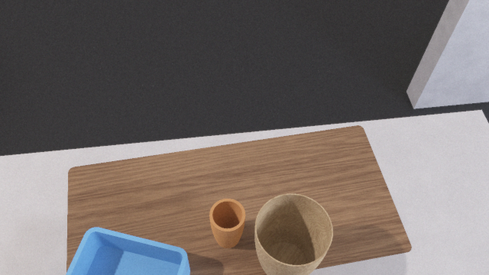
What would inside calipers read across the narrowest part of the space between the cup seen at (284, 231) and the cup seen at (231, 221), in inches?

0.8 inches

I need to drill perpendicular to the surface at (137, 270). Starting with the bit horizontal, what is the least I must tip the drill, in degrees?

90°

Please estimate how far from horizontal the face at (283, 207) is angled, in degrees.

86°

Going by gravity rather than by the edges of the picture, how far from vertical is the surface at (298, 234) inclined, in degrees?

12°

